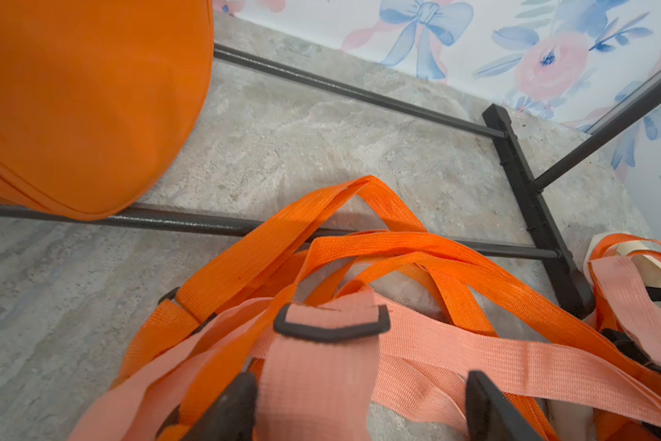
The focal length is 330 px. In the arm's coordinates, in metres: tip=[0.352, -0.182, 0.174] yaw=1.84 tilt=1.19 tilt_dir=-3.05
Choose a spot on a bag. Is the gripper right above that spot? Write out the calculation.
Bag: pixel (50, 48)
Where the gripper would land: (260, 437)
Gap right in the image ~ -0.161 m
Gap up in the image ~ 0.152 m
Image right, in the arm's axes = (cos(yaw), sin(yaw)) = (cos(1.84), sin(1.84)) = (-0.266, 0.964)
Image up, in the arm's axes = (-sin(yaw), cos(yaw)) = (-0.964, -0.266)
Move = gap right * image right + gap up * image up = -0.161 * (-0.266, 0.964) + 0.152 * (-0.964, -0.266) = (-0.104, -0.196) m
Goal = tip + move = (0.352, -0.182) + (-0.104, -0.196) = (0.248, -0.378) m
Distance to move = sqrt((-0.104)**2 + (-0.196)**2) = 0.222 m
Lined up (within 0.02 m)? 0.222 >= 0.02, so no
